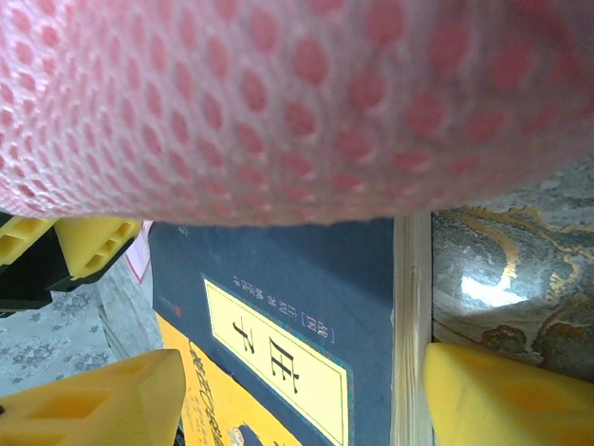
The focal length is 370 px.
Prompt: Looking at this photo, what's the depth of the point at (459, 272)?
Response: Depth: 8.5 cm.

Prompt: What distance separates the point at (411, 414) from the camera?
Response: The camera is 9.9 cm from the point at (411, 414).

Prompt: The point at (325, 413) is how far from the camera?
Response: Approximately 12.6 cm.

